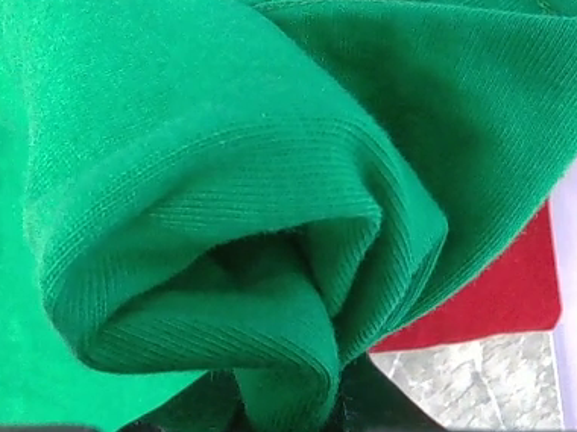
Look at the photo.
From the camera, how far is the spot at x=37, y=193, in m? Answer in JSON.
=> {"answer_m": 0.080}
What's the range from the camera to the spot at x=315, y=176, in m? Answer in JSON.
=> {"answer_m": 0.078}
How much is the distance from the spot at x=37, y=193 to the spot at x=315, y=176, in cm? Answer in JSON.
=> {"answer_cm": 3.6}
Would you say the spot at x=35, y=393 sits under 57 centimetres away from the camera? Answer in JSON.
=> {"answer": true}
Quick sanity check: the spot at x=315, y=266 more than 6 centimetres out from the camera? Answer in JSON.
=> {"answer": true}
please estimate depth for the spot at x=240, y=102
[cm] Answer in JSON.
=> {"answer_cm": 7.9}
